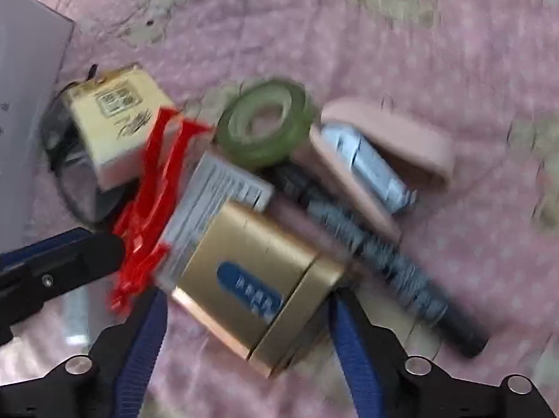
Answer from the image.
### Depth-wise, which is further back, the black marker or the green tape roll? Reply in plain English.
The green tape roll sits farther back.

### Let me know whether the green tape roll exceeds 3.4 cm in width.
Yes

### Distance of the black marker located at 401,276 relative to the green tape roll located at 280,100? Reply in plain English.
Just about 9.9 cm.

